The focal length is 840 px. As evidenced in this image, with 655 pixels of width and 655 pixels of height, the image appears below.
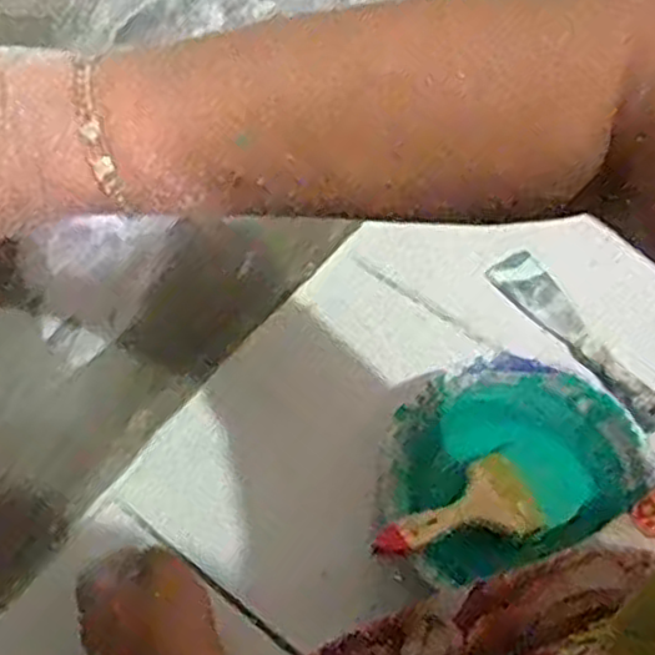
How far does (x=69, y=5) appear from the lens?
0.36 meters

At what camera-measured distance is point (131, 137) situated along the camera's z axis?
281mm

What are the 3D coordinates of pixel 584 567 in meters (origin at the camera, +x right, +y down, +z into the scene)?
(0.180, 0.168, 0.591)

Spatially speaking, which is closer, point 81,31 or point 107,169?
point 107,169

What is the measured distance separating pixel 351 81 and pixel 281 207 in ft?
0.17

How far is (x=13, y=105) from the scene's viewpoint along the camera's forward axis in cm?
28.0

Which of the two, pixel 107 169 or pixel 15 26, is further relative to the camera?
pixel 15 26

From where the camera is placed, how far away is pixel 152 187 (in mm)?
293

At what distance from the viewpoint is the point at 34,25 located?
1.152 feet

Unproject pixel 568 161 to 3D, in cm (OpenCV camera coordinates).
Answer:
(7.9, -5.5, 27.5)

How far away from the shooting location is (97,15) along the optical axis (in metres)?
0.38

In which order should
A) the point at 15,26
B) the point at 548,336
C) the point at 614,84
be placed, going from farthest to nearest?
the point at 548,336
the point at 15,26
the point at 614,84

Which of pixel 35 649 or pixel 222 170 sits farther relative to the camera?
pixel 35 649

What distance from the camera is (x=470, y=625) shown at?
22.27 inches

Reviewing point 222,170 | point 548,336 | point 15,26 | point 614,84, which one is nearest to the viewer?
point 614,84

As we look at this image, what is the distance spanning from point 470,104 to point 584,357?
50.7cm

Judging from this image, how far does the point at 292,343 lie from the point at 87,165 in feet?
1.60

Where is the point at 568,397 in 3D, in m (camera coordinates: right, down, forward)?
(0.193, 0.056, 0.673)

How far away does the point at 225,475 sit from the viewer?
0.69 meters

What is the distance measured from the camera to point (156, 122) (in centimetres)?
27.9

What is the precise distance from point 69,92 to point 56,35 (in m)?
0.10

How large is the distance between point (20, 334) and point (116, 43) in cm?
17.0

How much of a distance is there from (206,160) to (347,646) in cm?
38.7
